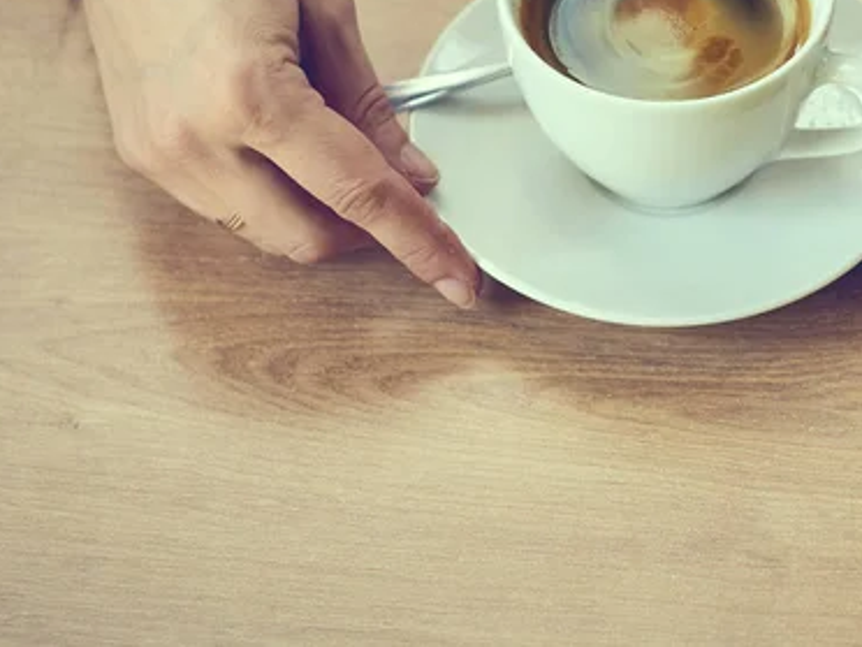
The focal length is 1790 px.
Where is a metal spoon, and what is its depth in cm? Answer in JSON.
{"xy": [439, 84], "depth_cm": 52.3}
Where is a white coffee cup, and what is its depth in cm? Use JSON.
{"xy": [714, 121], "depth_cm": 47.0}
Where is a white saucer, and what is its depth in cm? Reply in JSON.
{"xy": [652, 249], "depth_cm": 49.8}
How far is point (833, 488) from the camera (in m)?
0.470
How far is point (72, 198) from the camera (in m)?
0.523
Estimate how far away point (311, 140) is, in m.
0.481
